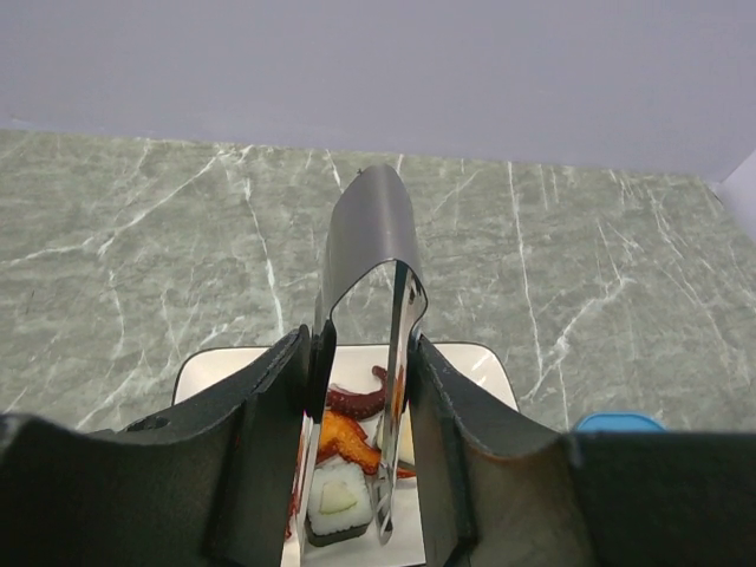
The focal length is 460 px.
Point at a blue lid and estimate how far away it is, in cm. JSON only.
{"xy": [610, 419], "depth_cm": 39.4}
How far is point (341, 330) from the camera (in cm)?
40.1
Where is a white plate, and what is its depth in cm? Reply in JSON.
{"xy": [208, 366], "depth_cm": 32.9}
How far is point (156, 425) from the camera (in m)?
0.07
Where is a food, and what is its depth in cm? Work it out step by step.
Location: (339, 510)
Endpoints: (329, 466), (343, 540)
Size in pixels = sqrt((343 - 329)^2 + (540 - 466)^2) = 75 px
Physical size ≈ 4.5 cm
Depth = focal length * physical size / size in pixels = 460 * 4.5 / 75 = 27.6 cm
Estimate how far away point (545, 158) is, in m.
0.62
